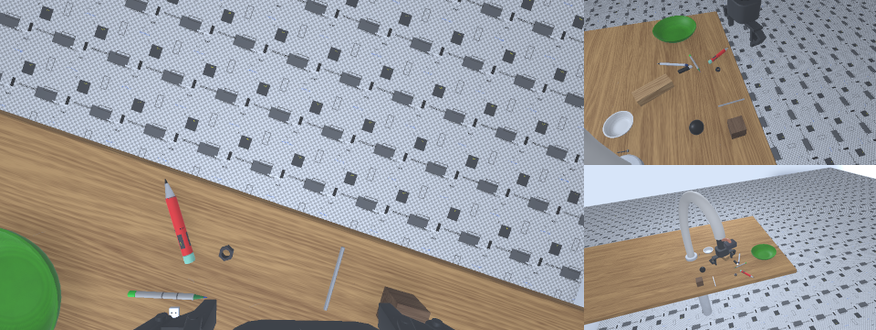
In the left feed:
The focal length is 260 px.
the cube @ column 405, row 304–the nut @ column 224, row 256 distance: 8.9 inches
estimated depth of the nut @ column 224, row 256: 12.8 inches
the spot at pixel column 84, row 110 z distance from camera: 40.2 inches
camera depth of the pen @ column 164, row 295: 12.7 inches
